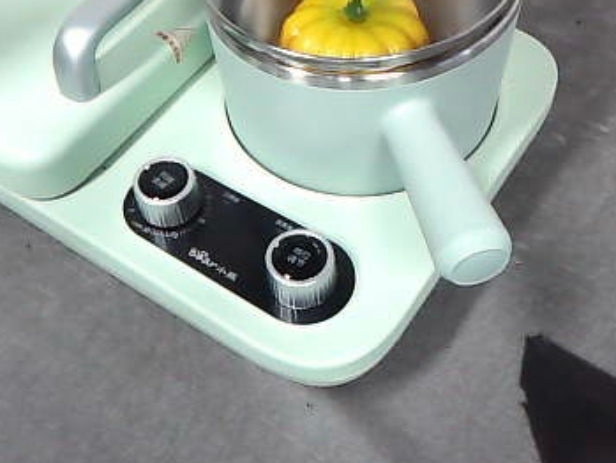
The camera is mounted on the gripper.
Is the pumpkin @ (357, 23) still farther away than 140 mm along the line the tool tip is pointing? True or false?
Answer:
true
How should I move, left or right, to get my gripper in line with the pumpkin @ (357, 23)?
Answer:
right
